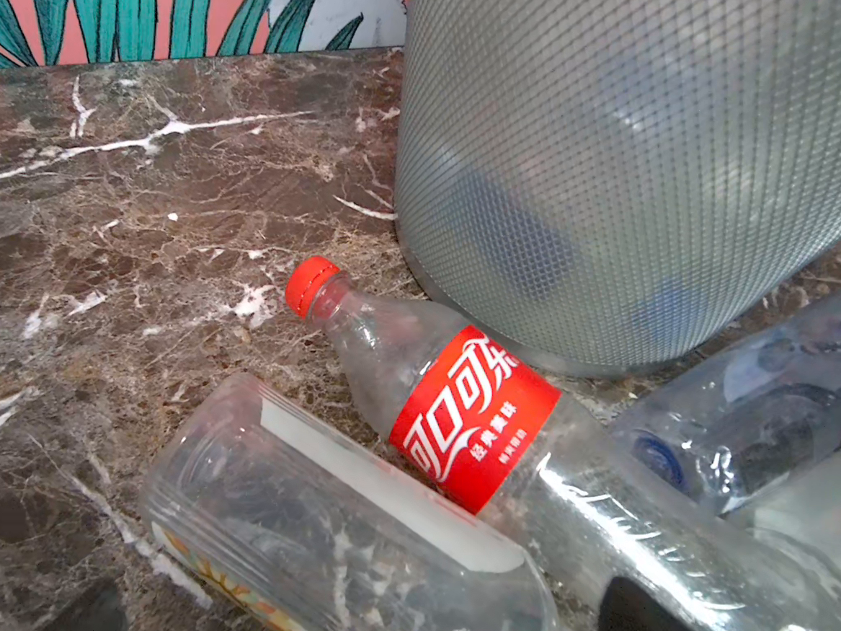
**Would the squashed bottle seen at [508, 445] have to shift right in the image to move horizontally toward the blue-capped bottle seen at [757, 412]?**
yes

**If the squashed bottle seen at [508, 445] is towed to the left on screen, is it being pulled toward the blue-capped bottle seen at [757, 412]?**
no

